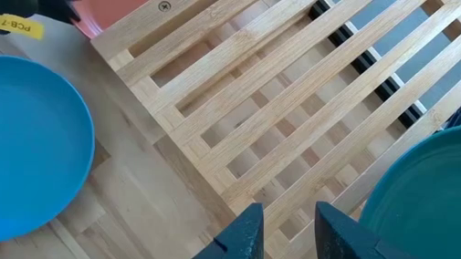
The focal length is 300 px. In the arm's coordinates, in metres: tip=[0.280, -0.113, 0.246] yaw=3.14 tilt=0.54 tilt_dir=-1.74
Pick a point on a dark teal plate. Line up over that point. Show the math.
Dark teal plate: pixel (456, 208)
Where the gripper would land: (250, 216)
Error right in the image ~ 0.124 m
Error up in the image ~ 0.004 m
Image right, in the arm's axes = (cos(yaw), sin(yaw)) = (cos(3.14), sin(3.14)) = (-1.000, 0.002)
Image up, in the arm's axes = (-sin(yaw), cos(yaw)) = (-0.002, -1.000)
Move = error right * image right + error up * image up = 0.124 * (-1.000, 0.002) + 0.004 * (-0.002, -1.000) = (-0.124, -0.004) m
Goal = tip + move = (0.280, -0.113) + (-0.124, -0.004) = (0.156, -0.117) m
Length of the move = sqrt((-0.124)**2 + (-0.004)**2) = 0.124 m
Already lined up (within 0.02 m)? 0.124 >= 0.02, so no
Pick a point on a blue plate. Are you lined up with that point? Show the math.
Blue plate: pixel (29, 123)
Where the gripper would land: (250, 216)
Error right in the image ~ -0.257 m
Error up in the image ~ 0.105 m
Image right, in the arm's axes = (cos(yaw), sin(yaw)) = (cos(3.14), sin(3.14)) = (-1.000, 0.002)
Image up, in the arm's axes = (-sin(yaw), cos(yaw)) = (-0.002, -1.000)
Move = error right * image right + error up * image up = -0.257 * (-1.000, 0.002) + 0.105 * (-0.002, -1.000) = (0.257, -0.106) m
Goal = tip + move = (0.280, -0.113) + (0.257, -0.106) = (0.537, -0.219) m
Length of the move = sqrt(0.257**2 + (-0.106)**2) = 0.278 m
Lined up (within 0.02 m)? 0.278 >= 0.02, so no
